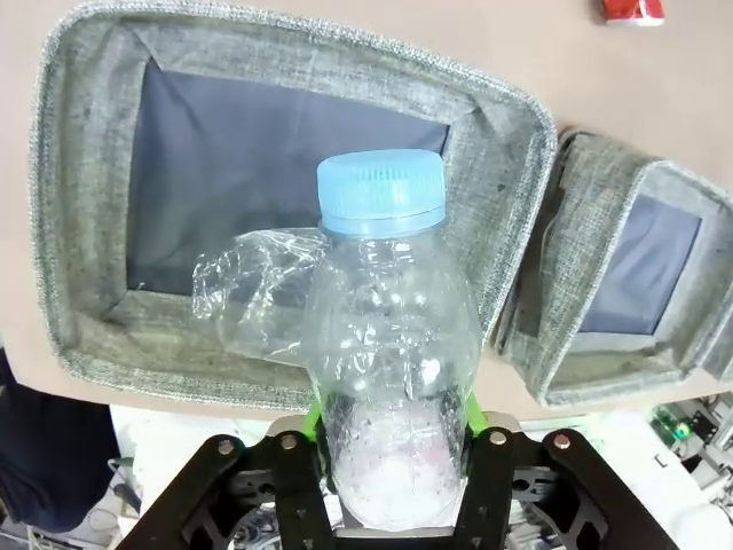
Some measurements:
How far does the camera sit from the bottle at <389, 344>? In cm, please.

It's 10.0 centimeters away.

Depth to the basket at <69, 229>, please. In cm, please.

It's about 21.8 centimeters away.

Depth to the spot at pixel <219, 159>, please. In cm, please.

The depth is 25.0 centimeters.

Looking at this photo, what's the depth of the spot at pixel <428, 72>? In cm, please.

19.5 centimeters, roughly.

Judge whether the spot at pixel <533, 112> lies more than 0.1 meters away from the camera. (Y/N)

Y

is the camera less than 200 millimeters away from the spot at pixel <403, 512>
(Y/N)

Y

